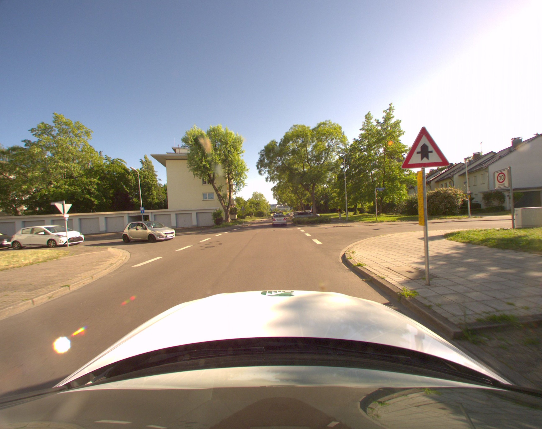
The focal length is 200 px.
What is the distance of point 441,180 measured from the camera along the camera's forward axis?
4044cm

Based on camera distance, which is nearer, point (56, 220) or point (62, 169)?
point (56, 220)

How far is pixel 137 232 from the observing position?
14.0 metres

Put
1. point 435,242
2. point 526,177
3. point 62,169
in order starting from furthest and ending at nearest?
point 62,169
point 526,177
point 435,242

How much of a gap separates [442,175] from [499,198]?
21.0 meters

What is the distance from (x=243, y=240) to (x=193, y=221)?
21508 millimetres

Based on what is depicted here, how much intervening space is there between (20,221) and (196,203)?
21381 millimetres

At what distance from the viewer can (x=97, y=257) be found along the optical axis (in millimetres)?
8645

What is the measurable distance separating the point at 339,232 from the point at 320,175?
12.9m

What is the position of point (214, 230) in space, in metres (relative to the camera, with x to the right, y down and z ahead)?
(-7.14, 1.97, 23.93)

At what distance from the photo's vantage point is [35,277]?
18.6ft

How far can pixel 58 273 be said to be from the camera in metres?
6.11

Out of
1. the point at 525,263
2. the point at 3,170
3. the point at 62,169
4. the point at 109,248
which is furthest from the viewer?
the point at 3,170

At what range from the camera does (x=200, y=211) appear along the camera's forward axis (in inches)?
1219

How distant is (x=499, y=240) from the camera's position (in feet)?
21.0

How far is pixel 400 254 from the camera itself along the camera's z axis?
20.2 ft

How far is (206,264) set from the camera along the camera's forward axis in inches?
257

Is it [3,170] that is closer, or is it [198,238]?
[198,238]

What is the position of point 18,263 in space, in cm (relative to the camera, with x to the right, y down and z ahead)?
(-923, 179, 729)

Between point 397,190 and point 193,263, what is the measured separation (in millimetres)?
28040

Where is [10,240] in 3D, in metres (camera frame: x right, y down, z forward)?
(-18.99, 1.91, 14.56)

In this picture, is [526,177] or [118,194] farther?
[118,194]

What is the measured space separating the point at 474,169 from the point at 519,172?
15.6ft
